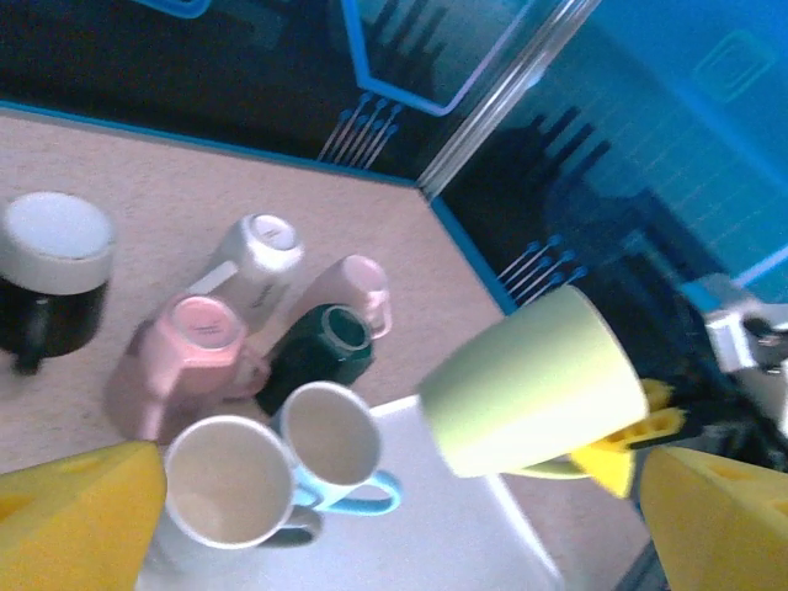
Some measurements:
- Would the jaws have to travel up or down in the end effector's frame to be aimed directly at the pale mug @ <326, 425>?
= down
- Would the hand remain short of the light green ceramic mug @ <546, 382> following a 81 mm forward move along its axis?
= Yes
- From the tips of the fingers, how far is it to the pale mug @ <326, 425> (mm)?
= 295
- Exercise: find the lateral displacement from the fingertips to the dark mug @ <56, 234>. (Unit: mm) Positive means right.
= -234
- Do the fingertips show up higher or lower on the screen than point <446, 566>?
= Higher
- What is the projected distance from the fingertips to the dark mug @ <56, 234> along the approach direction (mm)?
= 232
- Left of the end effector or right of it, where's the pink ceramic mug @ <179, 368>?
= left
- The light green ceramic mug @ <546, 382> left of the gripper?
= No
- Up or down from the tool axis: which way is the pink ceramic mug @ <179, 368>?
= down
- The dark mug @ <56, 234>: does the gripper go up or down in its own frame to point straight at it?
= down
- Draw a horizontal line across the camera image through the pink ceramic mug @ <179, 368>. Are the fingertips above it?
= No
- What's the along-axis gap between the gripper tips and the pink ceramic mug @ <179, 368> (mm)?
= 190
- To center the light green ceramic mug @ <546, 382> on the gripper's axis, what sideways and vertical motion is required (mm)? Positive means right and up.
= (70, -70)
